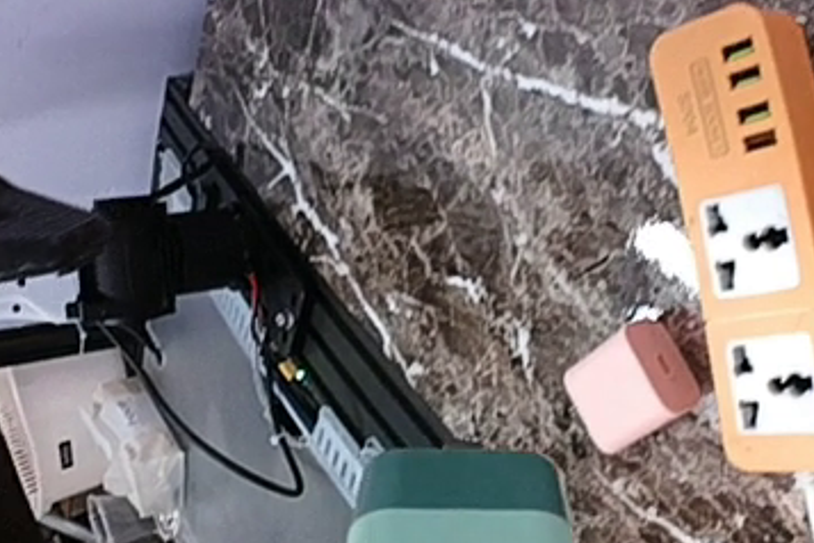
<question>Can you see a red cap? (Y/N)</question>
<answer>N</answer>
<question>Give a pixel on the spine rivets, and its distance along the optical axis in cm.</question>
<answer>I can't tell, because I don't see any spine rivets.</answer>
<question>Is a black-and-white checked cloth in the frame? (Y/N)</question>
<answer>N</answer>
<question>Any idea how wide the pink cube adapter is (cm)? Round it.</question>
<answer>About 5 cm across.</answer>
